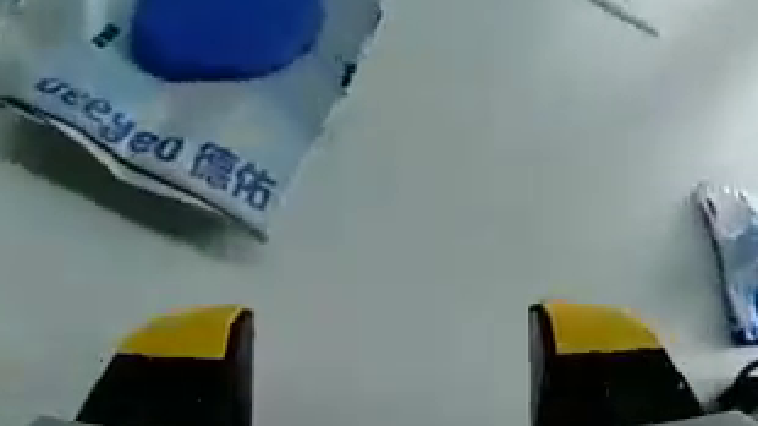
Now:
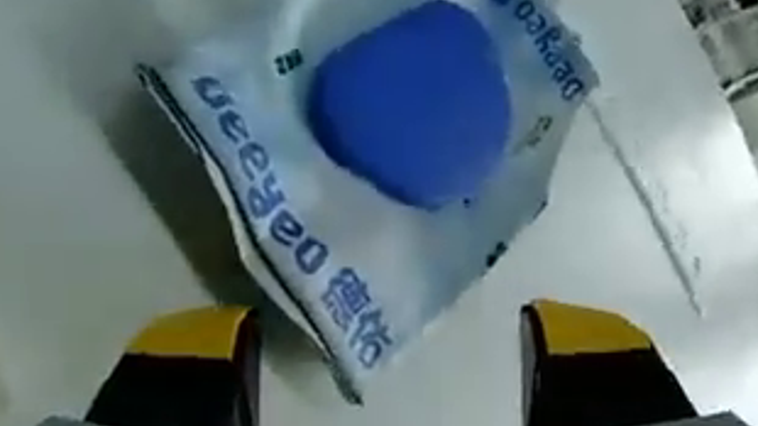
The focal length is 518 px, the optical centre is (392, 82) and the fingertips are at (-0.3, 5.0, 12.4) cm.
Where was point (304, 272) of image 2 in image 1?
[167, 161]
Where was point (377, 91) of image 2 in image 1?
[186, 14]
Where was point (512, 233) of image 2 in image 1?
[358, 51]
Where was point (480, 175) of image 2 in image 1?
[309, 23]
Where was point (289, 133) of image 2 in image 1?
[129, 82]
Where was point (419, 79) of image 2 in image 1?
out of view
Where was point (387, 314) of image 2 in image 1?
[261, 162]
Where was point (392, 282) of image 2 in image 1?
[255, 138]
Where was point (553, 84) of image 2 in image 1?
out of view
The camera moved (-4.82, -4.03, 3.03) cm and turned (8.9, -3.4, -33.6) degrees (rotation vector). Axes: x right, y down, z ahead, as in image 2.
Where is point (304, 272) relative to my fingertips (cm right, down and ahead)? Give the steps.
In image 1: (167, 161)
Lens distortion: too large to triangulate
Depth ≈ 12.2 cm
Right of the camera ≈ -2.2 cm
Down from the camera ≈ 4.7 cm
Offset = (right, down, depth) − fingertips = (-2.2, 4.7, 12.2) − (-0.3, 5.0, 12.4) = (-1.9, -0.3, -0.2) cm
Between the fingers? yes
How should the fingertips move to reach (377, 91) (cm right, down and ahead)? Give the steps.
In image 1: (186, 14)
Lens distortion: too large to triangulate
Depth ≈ 17.7 cm
Right of the camera = (x − centre x) × depth ÷ focal length = (377 − 392) × 17.7 ÷ 518 = -0.5 cm
Down from the camera = (y − centre y) × depth ÷ focal length = (91 − 82) × 17.7 ÷ 518 = 0.3 cm
Offset = (right, down, depth) − fingertips = (-0.5, 0.3, 17.7) − (-0.3, 5.0, 12.4) = (-0.2, -4.7, 5.3) cm
Between the fingers? no
